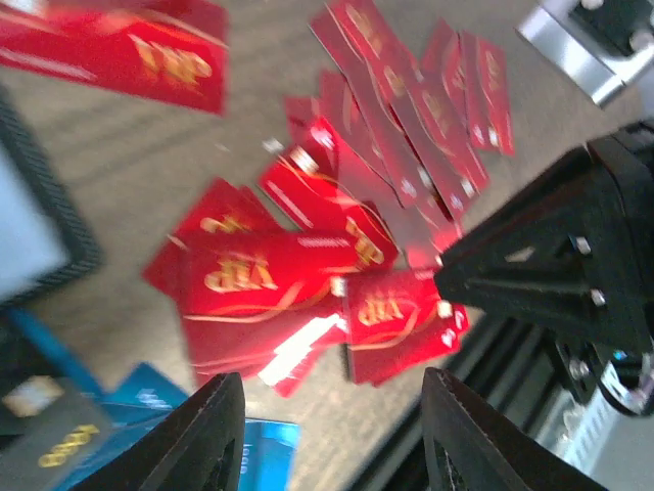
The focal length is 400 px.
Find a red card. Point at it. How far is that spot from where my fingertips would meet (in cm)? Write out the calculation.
Where the fingertips would meet: at (333, 395), depth: about 9.5 cm
Red card: at (484, 60), depth: about 29.5 cm
Forward = object depth - fingertip depth = 29.5 - 9.5 = 20.0 cm
Right of the fingertips: about 11.4 cm
Down from the fingertips: about -17.4 cm
Distance = sqrt(forward^2 + right^2 + down^2) = sqrt(20.0^2 + 11.4^2 + (-17.4)^2) = 28.9 cm
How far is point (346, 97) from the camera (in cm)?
21.8
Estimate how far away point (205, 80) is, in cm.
17.7
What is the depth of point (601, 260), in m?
0.13
